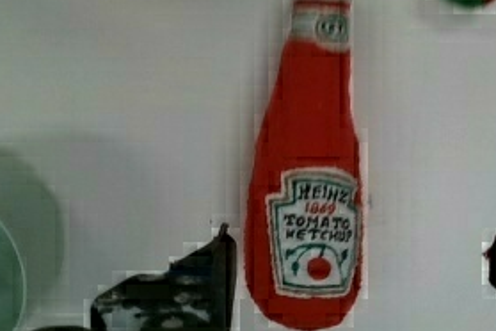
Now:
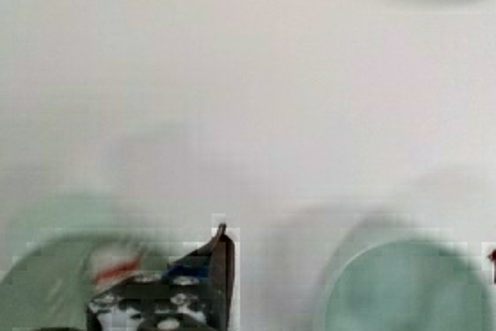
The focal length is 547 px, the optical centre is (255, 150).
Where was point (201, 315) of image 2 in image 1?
on the gripper
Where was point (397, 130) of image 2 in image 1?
out of view
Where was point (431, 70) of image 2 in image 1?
out of view
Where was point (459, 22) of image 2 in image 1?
out of view
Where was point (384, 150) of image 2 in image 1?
out of view
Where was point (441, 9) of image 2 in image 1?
out of view
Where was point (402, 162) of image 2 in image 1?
out of view
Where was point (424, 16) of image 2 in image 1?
out of view
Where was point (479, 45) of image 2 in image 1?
out of view
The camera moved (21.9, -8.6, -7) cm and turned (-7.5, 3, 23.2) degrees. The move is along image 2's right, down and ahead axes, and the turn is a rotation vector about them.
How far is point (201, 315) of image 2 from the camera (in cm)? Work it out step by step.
Same point in image 1: it moves with the camera, so can't triangulate
Depth ≈ 10.8 cm
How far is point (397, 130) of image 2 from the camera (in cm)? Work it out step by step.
Same point in image 1: out of view, so can't triangulate
Depth ≈ 38.7 cm
